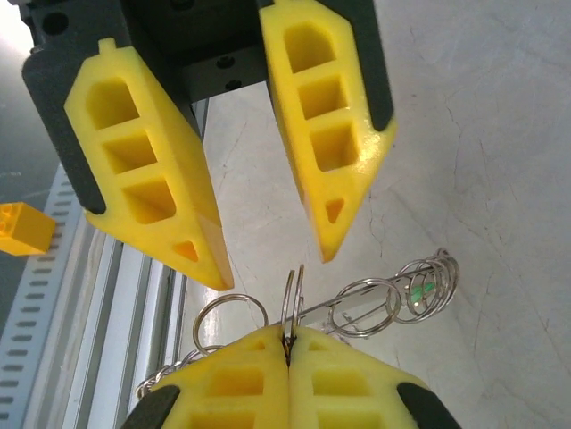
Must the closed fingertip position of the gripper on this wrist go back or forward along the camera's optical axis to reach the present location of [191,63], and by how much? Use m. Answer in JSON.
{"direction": "forward", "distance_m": 0.022}

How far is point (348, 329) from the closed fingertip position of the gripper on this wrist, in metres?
0.17

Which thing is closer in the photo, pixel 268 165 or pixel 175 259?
pixel 175 259

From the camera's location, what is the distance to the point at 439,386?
0.738 feet

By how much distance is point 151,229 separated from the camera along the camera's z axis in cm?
8.4

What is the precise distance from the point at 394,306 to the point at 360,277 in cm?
3.1

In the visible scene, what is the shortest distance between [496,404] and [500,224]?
0.408ft

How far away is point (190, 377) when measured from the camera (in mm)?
67

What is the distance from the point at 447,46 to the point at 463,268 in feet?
0.75

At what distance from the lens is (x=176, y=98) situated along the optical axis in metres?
0.11

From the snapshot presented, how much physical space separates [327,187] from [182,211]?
3.5 cm

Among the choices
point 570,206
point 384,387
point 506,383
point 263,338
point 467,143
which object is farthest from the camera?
point 467,143

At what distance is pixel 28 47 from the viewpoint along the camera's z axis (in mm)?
439

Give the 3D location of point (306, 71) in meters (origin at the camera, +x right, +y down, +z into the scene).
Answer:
(0.006, -0.033, 0.080)

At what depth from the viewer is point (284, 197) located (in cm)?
29.9

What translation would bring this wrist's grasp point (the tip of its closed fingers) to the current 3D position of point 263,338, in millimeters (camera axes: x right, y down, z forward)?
(-6, -6, -9)

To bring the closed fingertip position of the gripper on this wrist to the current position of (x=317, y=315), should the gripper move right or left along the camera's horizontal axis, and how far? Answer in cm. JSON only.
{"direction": "right", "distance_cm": 2.4}

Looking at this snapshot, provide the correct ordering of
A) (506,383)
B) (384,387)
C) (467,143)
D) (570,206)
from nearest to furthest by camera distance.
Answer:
(384,387) → (506,383) → (570,206) → (467,143)

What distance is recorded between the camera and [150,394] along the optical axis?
62mm

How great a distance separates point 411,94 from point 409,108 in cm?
1.7

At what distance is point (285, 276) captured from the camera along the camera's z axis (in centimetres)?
27.0

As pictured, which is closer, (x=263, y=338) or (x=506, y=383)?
(x=263, y=338)

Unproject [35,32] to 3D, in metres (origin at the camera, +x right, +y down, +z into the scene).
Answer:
(-0.059, -0.044, 0.083)

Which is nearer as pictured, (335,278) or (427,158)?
(335,278)

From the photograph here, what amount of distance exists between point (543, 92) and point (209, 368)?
0.37 metres

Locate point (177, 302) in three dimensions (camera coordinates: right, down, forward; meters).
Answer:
(-0.082, 0.068, 0.276)

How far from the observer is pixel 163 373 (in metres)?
0.25
